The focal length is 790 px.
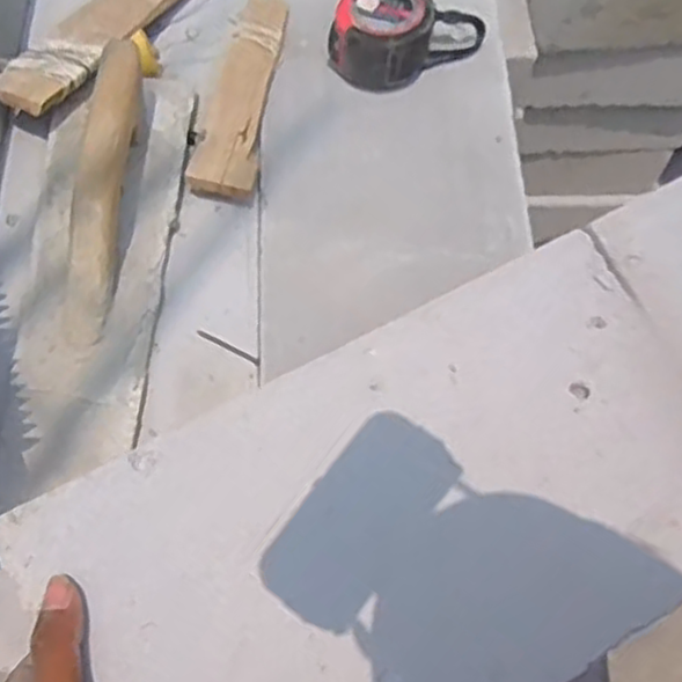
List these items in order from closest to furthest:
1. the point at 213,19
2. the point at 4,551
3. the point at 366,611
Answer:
the point at 4,551 → the point at 366,611 → the point at 213,19

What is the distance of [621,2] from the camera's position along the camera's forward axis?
0.81 m

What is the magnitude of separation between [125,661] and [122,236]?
326 millimetres

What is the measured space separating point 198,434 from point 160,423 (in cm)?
14.3

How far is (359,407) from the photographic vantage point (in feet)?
1.32

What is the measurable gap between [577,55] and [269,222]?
0.42 metres

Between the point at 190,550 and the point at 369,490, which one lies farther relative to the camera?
the point at 369,490

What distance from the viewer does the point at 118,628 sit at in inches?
13.12

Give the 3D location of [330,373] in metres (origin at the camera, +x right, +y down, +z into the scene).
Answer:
(-0.006, 0.017, 0.407)

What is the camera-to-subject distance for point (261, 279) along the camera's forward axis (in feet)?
1.89

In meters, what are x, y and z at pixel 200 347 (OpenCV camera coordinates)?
(-0.097, 0.005, 0.542)

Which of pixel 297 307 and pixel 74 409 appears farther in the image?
pixel 297 307

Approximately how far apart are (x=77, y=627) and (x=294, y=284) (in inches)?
12.59

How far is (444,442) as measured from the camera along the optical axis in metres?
0.41

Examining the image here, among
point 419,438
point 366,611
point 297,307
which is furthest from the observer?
point 297,307

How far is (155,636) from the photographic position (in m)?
0.34

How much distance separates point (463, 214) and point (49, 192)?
0.31 m

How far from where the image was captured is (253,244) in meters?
0.59

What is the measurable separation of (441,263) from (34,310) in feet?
0.96

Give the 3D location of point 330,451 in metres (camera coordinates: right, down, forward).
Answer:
(-0.006, 0.055, 0.392)

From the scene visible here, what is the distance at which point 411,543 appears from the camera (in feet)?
1.27

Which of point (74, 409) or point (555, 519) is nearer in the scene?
point (555, 519)

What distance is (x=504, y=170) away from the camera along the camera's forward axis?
25.67 inches
